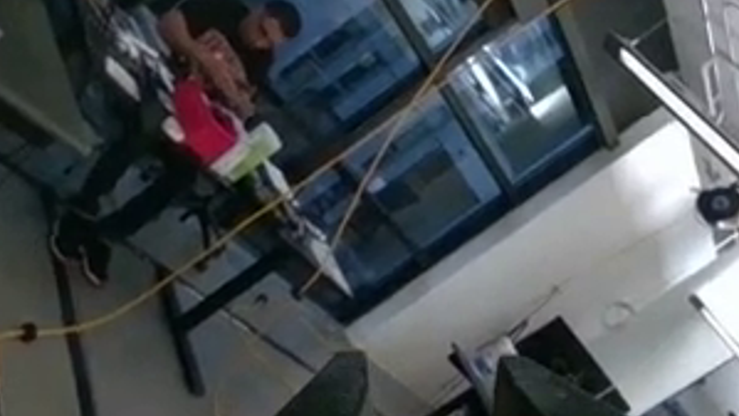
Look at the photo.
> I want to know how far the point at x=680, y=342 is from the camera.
Measured from the camera, the point at x=680, y=342 is 192.8 in away.
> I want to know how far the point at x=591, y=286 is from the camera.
Measured from the camera, the point at x=591, y=286 is 197.5 in away.
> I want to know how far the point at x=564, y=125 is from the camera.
Measured from the camera, the point at x=564, y=125 is 186.3 in away.
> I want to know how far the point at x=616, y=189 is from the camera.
Measured from the camera, the point at x=616, y=189 is 191.5 in away.
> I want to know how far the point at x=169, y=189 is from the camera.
Measured from the camera, the point at x=169, y=189 is 127.7 in away.
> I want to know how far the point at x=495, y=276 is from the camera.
Measured from the camera, the point at x=495, y=276 is 194.6 in away.
